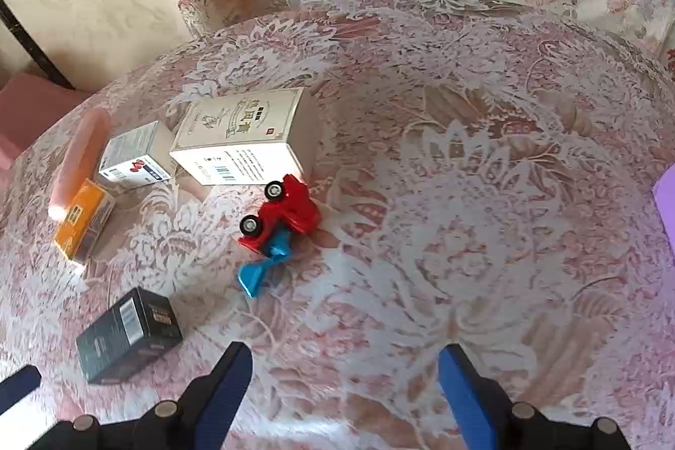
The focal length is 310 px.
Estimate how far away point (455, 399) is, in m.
0.09
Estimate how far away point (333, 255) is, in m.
0.20
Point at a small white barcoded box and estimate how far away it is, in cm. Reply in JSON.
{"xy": [136, 157], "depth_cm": 20.4}
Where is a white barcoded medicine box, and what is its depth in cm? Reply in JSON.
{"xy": [254, 136], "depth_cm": 17.6}
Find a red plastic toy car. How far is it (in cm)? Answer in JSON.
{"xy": [288, 205], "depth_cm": 18.3}
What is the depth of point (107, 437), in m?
0.06
